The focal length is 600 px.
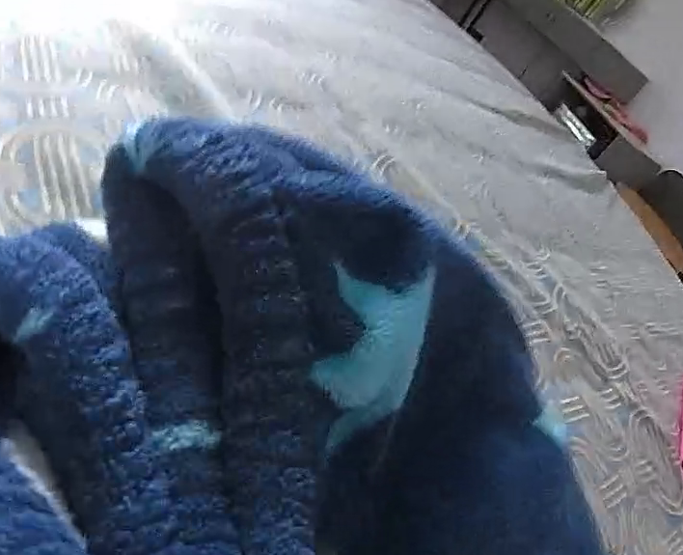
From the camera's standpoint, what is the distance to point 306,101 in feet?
1.47

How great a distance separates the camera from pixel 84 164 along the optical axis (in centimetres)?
27.6

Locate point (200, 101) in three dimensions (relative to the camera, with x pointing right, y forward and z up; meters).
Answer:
(-0.085, 0.367, 0.116)

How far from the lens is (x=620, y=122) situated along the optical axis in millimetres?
1957

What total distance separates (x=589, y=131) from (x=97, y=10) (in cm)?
189.8

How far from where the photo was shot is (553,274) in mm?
494

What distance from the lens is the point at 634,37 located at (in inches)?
82.59

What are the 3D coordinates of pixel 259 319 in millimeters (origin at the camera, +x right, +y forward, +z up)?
(-14, 102, -7)

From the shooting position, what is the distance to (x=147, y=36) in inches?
15.84

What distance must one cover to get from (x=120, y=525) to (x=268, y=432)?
0.03 metres

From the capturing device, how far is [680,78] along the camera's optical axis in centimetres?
196.5

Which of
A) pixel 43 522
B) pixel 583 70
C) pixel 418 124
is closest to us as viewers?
pixel 43 522

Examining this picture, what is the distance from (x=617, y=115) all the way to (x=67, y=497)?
2274mm

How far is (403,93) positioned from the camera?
0.58 metres

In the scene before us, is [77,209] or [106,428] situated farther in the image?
[77,209]

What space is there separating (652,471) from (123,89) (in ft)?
1.48

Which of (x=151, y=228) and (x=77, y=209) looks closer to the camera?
(x=151, y=228)

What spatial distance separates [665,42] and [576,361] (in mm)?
2211

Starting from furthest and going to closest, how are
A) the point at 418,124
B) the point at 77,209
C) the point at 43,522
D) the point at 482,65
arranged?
the point at 482,65
the point at 418,124
the point at 77,209
the point at 43,522

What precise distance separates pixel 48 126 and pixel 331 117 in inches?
8.80

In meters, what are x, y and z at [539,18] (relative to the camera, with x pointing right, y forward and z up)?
(0.779, 2.029, 1.000)

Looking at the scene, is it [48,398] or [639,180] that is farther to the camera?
[639,180]

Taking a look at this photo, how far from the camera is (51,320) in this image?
0.09m
